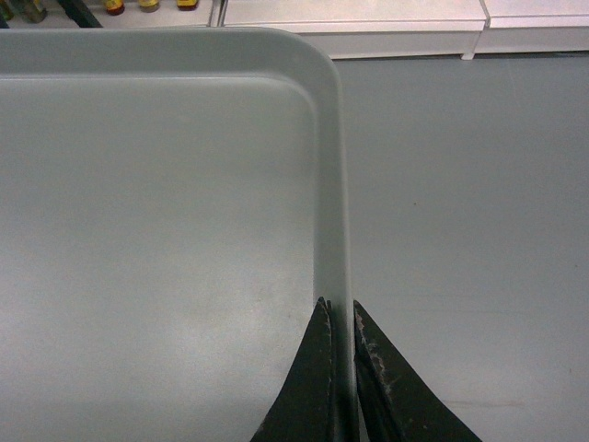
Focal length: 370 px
1. Is it the point at [142, 88] or the tray seen at [156, 203] that's farther from the camera?
point at [142, 88]
2. what is distance of the point at [86, 308] to the camera
Answer in millimeters.
107
3. Distance of the point at [48, 193] from the lens? Answer in millimeters.
127
4. How far from the camera would you say the point at [493, 357] is? Answer in millimeters.
853
5. What's the depth of the point at [152, 19] in this frame? Answer in millimeters.
1278
6. How distant is the point at [142, 88] from the tray seen at [156, 203]? Answer in millimeters.
57
7. How far apart, point to point, are the point at [152, 19] and the point at [86, 308]? Answer in millimeters.
1462
8. What distance separates the point at [128, 407] from the camera? Answer in millimeters.
96
